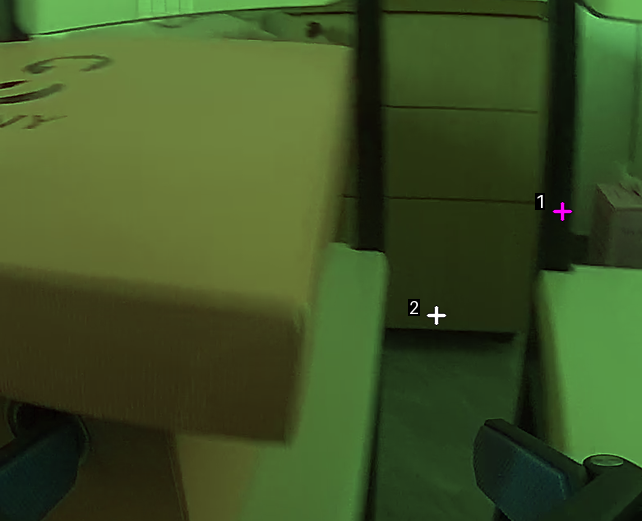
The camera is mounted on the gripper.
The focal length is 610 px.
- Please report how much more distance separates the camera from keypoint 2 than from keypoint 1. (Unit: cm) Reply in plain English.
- 60.1 cm behind.
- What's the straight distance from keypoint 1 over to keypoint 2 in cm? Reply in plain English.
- Somewhere around 61.4 cm.
